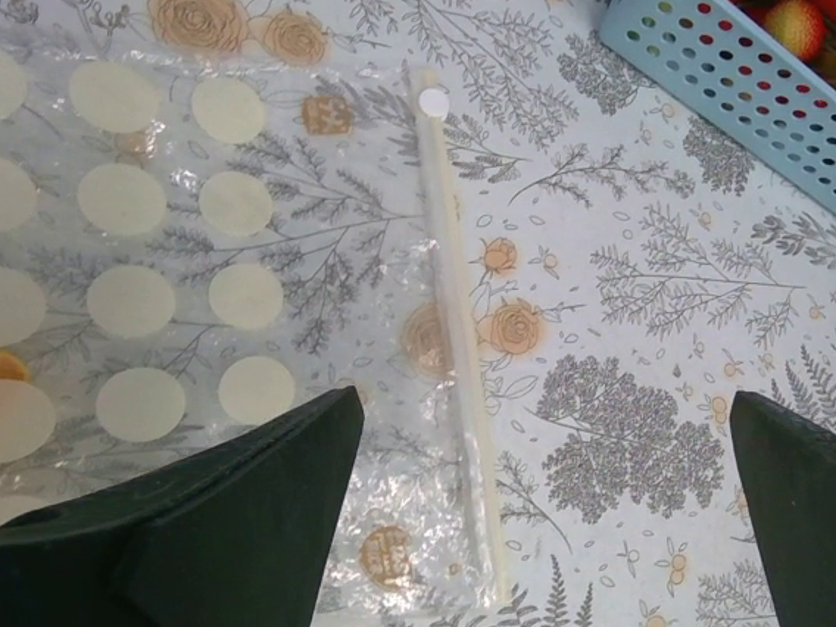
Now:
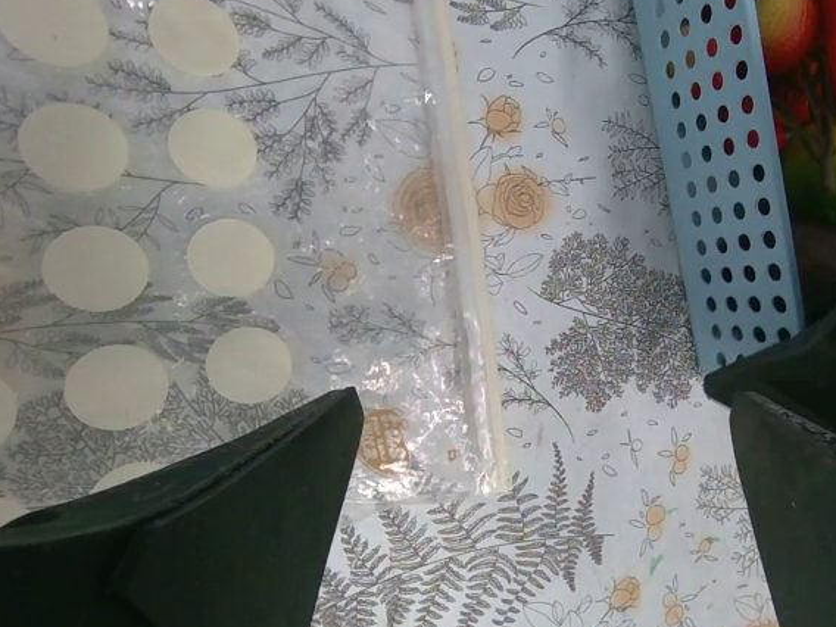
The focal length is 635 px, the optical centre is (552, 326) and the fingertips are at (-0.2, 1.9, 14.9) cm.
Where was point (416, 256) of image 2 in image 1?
[421, 382]
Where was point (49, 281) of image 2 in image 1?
[100, 416]
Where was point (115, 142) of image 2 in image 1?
[164, 294]
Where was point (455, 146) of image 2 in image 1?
[456, 283]
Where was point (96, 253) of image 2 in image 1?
[141, 390]
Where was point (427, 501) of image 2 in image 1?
[430, 614]
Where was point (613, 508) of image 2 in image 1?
[611, 620]
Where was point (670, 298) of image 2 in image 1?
[660, 412]
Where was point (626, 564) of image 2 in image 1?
out of view
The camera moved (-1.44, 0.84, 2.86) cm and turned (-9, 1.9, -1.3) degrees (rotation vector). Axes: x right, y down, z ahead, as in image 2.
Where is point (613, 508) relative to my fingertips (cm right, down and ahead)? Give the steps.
Match in image 1: (611, 620)
Lens distortion: small
Without the rotation = (611, 620) rotated by (9, -1.9, 1.3) degrees = (582, 507)
Parallax in x = 582 - 613 = -31 px
Pixels from centre = 582 - 552 = 30 px
Depth = (focal length · move right - pixels from centre · move ahead) / parallax = (635 · (-1.44) - 30 · 2.86) / (-31) = (-914.4 - 85.8) / (-31) = -1000.2 / (-31) = 32.3 cm
Right of the camera = (x - centre x) · depth / focal length = (613 - 552) · 32.3 / 635 = 3.1 cm
Down from the camera = (y - centre y) · depth / focal length = (508 - 326) · 32.3 / 635 = 9.3 cm
Offset = (right, down, depth) - fingertips = (3.1, 9.3, 32.3) - (-0.2, 1.9, 14.9) = (3.3, 7.4, 17.4) cm
Between the fingers? no
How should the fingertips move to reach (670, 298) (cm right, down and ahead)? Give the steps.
Match in image 1: (660, 412)
Lens distortion: small
Without the rotation = (660, 412) rotated by (9, -1.9, 1.3) degrees = (637, 314)
Parallax in x = 637 - 670 = -33 px
Pixels from centre = 637 - 552 = 85 px
Depth = (focal length · move right - pixels from centre · move ahead) / parallax = (635 · (-1.44) - 85 · 2.86) / (-33) = (-914.4 - 243.1) / (-33) = -1157.5 / (-33) = 35.1 cm
Right of the camera = (x - centre x) · depth / focal length = (670 - 552) · 35.1 / 635 = 6.5 cm
Down from the camera = (y - centre y) · depth / focal length = (298 - 326) · 35.1 / 635 = -1.5 cm
Offset = (right, down, depth) - fingertips = (6.5, -1.5, 35.1) - (-0.2, 1.9, 14.9) = (6.7, -3.4, 20.2) cm
Between the fingers? no
